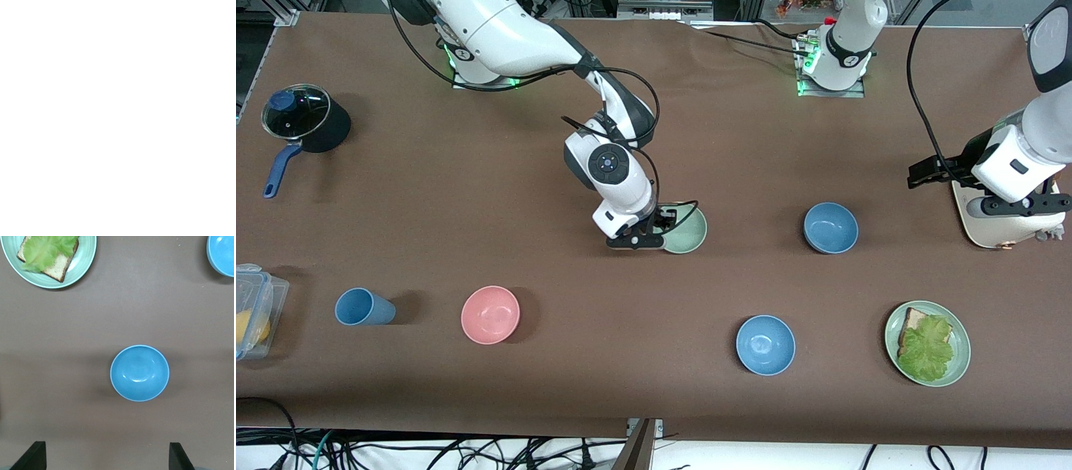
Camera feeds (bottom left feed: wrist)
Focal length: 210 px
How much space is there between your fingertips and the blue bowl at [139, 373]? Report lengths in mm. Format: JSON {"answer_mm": 369}
